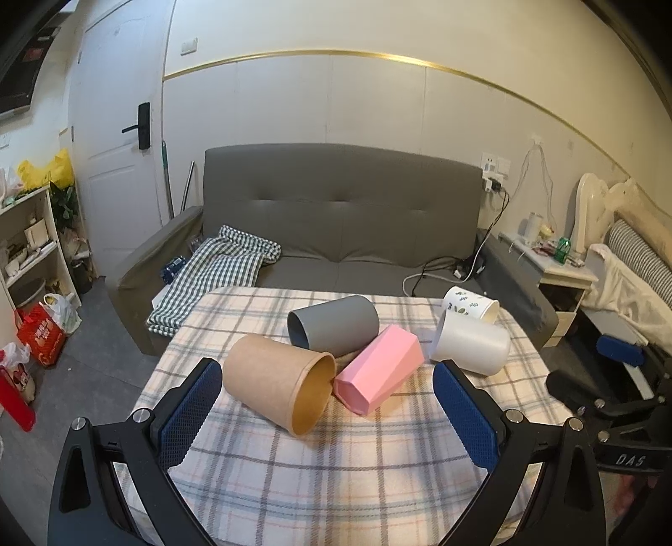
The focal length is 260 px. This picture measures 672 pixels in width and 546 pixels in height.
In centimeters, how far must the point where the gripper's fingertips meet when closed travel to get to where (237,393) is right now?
14.1

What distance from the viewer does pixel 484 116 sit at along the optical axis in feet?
2.561

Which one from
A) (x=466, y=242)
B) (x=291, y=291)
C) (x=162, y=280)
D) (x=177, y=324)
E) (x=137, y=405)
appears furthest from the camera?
(x=466, y=242)

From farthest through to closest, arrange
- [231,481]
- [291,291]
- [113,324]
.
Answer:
[113,324] → [291,291] → [231,481]

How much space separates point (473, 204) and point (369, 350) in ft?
3.024

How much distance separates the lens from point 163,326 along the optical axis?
61.7 centimetres

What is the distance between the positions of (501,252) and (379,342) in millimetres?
848

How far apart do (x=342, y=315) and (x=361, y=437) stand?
0.464ft

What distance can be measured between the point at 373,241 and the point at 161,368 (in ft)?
2.802

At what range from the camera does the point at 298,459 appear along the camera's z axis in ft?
0.680

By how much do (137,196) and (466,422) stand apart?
1.559 m

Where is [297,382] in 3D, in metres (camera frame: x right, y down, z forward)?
(-0.023, 0.075, 0.195)

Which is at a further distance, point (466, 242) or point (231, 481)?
point (466, 242)

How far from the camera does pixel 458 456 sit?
203 mm

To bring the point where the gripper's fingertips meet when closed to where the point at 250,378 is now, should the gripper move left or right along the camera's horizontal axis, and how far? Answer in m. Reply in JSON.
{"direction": "left", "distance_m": 0.067}

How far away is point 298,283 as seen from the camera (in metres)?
0.848

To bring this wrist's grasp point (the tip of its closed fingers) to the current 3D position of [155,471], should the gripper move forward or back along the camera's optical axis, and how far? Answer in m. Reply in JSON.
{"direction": "back", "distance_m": 0.089}

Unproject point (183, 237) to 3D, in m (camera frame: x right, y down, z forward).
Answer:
(-0.565, -0.200, 0.902)

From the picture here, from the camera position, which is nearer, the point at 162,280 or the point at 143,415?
the point at 143,415

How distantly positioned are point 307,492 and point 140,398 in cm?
22.1

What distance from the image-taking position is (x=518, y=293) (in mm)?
669

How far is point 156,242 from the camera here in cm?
76.2

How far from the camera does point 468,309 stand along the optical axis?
34.8cm

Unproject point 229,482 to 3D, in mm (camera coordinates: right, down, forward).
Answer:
(-89, 179, 176)

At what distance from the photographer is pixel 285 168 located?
89.6 cm

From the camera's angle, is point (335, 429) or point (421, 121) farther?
point (421, 121)

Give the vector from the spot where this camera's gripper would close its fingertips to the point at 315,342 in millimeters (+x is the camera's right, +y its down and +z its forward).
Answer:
(-12, 25, 144)
